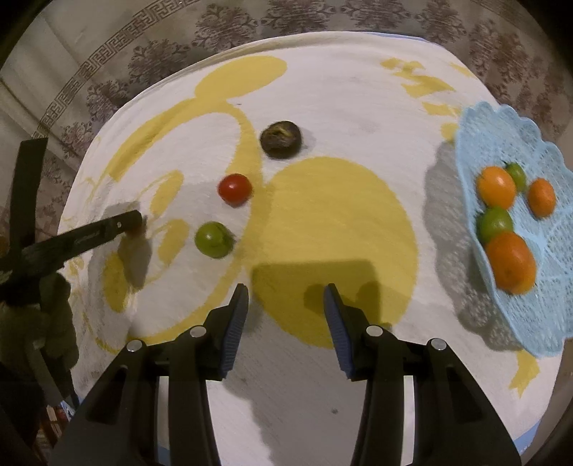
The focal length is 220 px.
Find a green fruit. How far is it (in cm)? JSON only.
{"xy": [213, 240], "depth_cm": 16.1}
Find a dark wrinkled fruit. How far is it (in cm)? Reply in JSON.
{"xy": [281, 139], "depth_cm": 17.8}
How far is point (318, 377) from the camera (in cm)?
13.2
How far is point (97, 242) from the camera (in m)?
0.13
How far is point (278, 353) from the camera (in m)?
0.14
